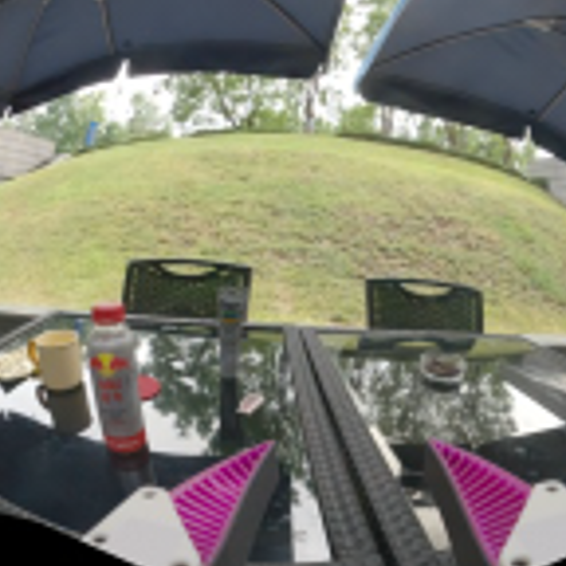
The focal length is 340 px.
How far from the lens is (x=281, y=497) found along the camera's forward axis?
0.308 m

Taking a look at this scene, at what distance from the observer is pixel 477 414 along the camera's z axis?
1.564ft

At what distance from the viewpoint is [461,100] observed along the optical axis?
1752 millimetres

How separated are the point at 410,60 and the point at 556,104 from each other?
109.5 cm

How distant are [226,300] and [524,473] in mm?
532

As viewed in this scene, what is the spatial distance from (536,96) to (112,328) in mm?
2496

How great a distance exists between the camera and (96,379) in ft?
1.104

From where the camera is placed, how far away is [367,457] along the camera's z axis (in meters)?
0.357

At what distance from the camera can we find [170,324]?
925 millimetres

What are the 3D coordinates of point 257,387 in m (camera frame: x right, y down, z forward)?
(-0.048, 0.179, 0.580)

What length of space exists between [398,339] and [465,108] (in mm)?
1751

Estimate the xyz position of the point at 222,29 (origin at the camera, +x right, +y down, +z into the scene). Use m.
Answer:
(-0.413, -1.411, 1.492)

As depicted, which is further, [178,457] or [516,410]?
[516,410]

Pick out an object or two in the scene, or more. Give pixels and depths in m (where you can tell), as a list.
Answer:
- counter (336,395): 0.545 m
- yellow mug (60,363): 0.465 m
- glass table (296,402)

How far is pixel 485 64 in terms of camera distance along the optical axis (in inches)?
55.85

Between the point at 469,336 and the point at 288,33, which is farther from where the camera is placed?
the point at 288,33

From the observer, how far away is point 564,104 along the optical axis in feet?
4.841
